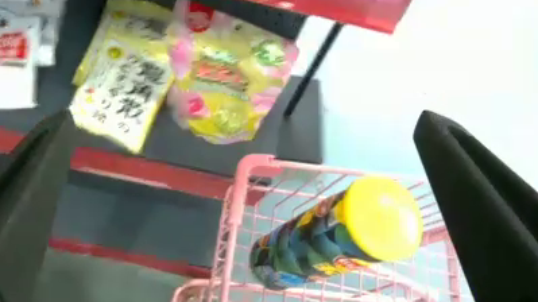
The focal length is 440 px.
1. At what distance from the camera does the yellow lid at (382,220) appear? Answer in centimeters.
34.7 centimeters
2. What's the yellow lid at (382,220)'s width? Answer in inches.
2.7 inches
